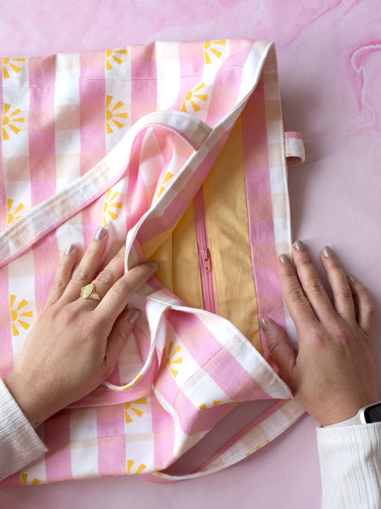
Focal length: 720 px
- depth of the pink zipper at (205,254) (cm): 71
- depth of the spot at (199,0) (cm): 77
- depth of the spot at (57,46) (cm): 77
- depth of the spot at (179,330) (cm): 69
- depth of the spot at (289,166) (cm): 73
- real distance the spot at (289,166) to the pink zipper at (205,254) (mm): 127
